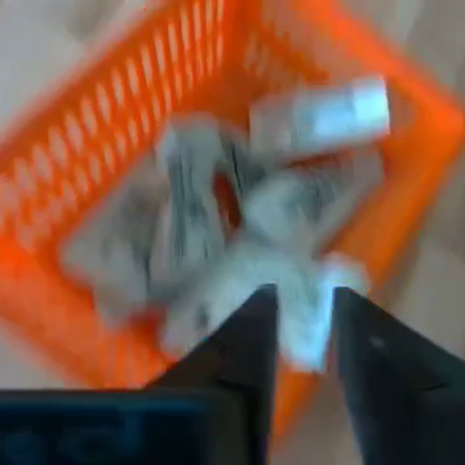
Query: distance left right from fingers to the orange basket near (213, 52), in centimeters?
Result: 3.7 cm left
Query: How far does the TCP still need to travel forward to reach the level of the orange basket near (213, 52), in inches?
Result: approx. 4.2 in
